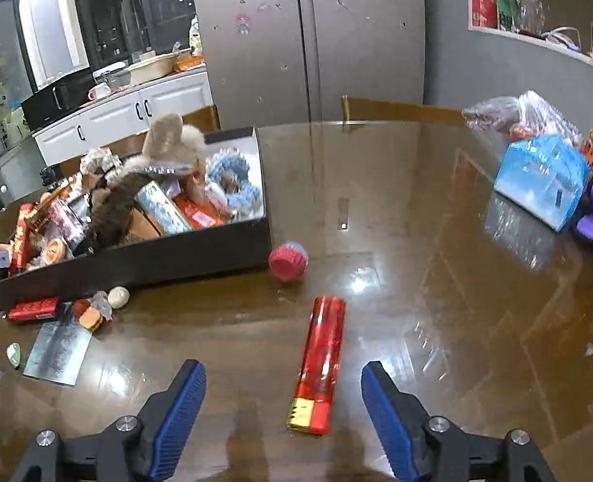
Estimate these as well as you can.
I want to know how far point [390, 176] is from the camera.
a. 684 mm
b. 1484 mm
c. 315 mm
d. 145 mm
c

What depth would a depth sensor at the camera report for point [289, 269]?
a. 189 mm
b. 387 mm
a

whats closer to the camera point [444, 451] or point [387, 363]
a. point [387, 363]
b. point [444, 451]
b

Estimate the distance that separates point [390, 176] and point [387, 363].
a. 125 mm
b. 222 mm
b

